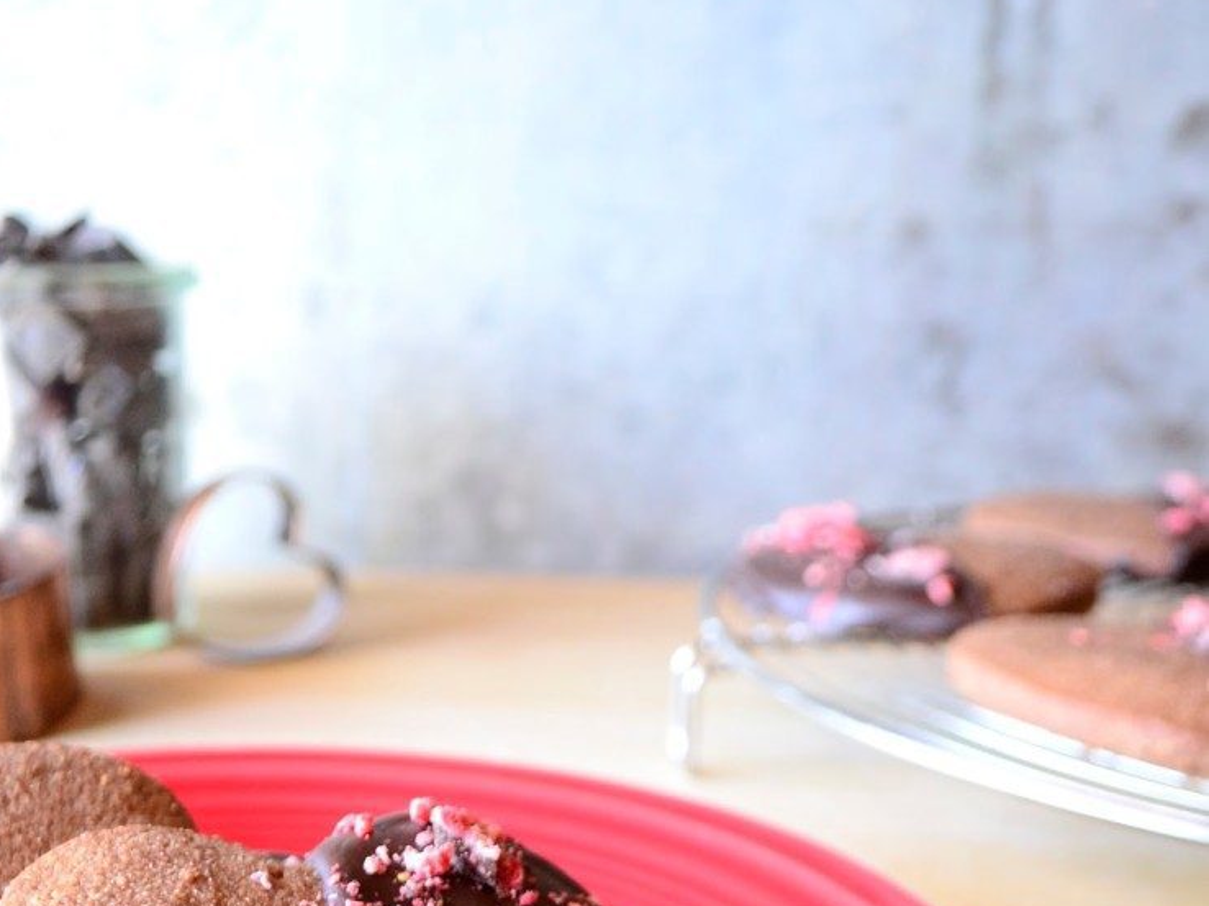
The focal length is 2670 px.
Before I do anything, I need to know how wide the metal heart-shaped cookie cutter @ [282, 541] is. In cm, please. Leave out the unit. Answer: 4.5
